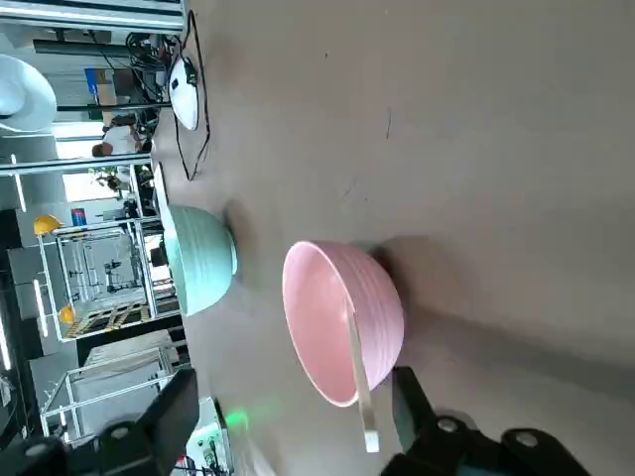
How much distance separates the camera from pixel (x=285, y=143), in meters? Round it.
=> 0.41
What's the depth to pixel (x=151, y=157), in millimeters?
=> 1702
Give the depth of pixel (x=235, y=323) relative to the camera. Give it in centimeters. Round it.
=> 79
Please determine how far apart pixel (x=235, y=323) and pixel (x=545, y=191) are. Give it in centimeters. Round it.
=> 71
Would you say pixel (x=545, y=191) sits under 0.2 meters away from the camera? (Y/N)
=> Y
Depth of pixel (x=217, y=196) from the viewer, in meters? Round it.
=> 0.74
